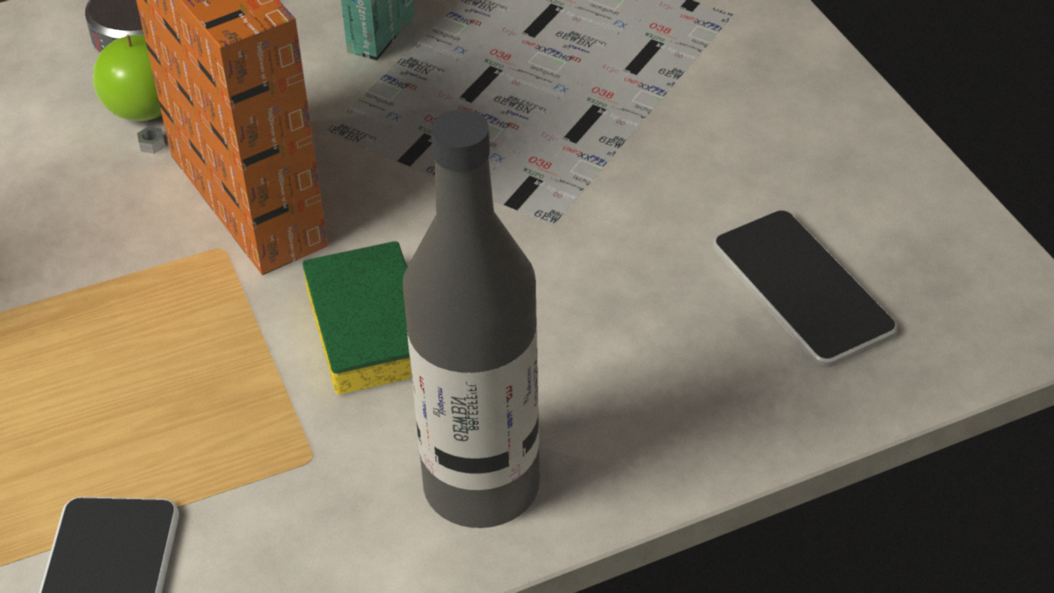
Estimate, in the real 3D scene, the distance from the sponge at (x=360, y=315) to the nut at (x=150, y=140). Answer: My estimate is 274 millimetres.
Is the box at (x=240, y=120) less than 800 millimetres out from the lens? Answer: nope
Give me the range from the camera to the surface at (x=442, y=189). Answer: That's 911 millimetres.
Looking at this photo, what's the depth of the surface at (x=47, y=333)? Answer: That's 1207 millimetres.
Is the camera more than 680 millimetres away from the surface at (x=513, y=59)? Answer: yep
